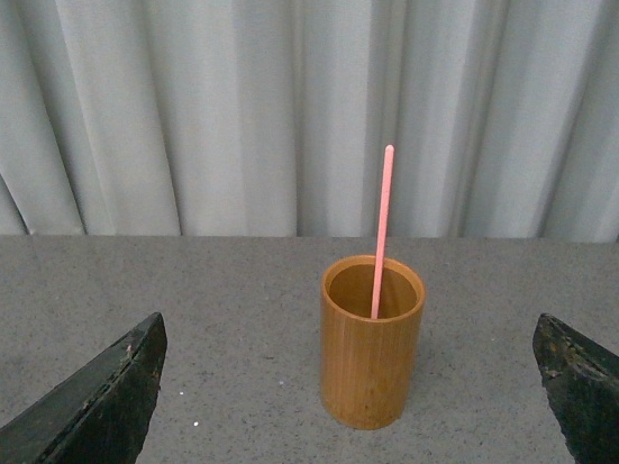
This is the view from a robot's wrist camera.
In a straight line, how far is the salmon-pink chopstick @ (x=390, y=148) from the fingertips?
0.30 m.
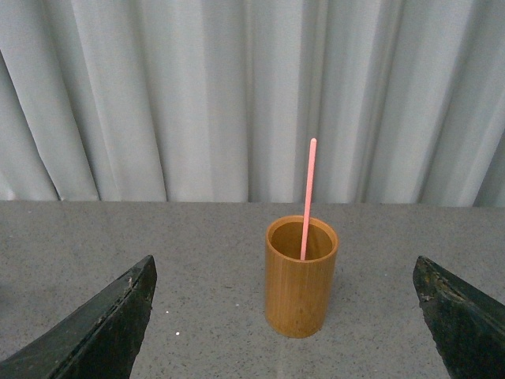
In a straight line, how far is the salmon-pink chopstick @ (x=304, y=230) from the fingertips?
0.28 m.
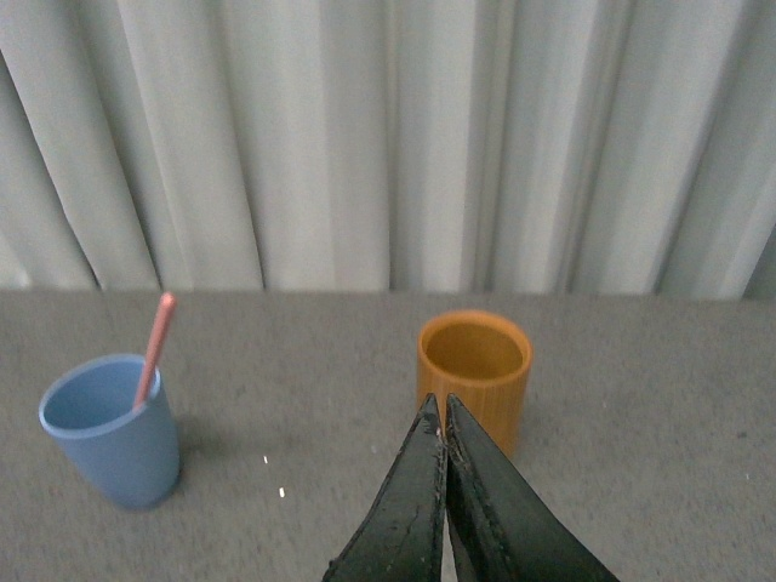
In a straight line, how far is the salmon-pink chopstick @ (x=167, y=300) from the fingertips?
0.22 m.
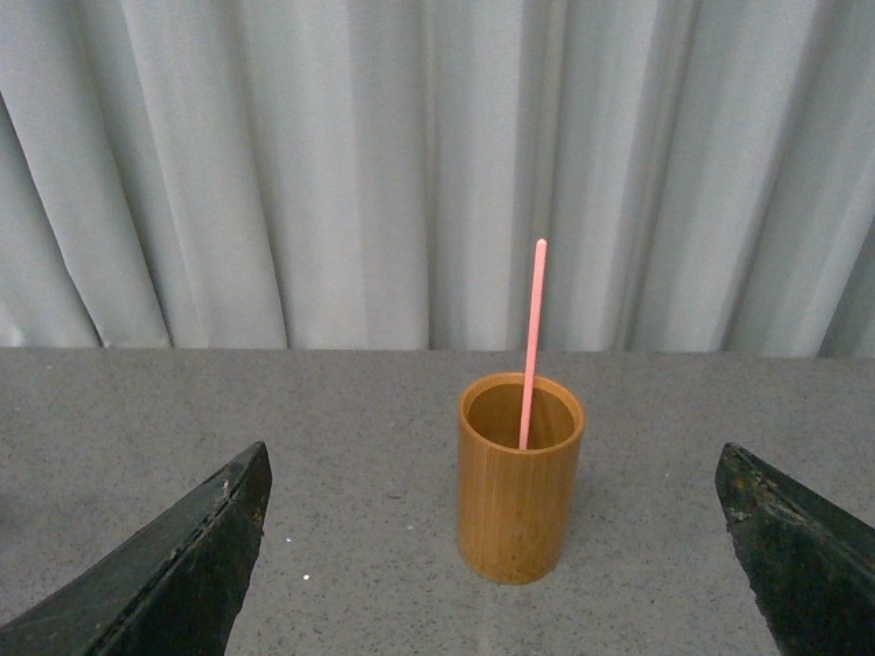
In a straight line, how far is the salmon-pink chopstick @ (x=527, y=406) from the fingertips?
0.28 m.
